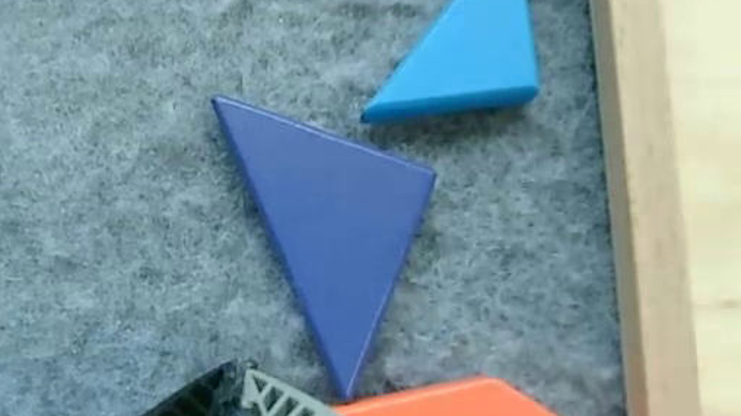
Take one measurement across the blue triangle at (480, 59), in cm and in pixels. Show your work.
True size ≈ 2.3 cm
Opposite edges: (435, 24), (529, 99)
Size in pixels = √((529 - 435)² + (99 - 24)²) = 120 px
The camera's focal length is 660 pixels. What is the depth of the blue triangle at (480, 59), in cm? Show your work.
Depth = focal length · true size / size in pixels = 660 · 2.3 / 120 = 12.6 cm
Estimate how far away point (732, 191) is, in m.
0.127
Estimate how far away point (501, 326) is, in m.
0.132
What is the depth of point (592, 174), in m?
0.133
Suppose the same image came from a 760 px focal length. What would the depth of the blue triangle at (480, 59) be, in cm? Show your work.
Depth = focal length · true size / size in pixels = 760 · 2.3 / 120 = 14.6 cm
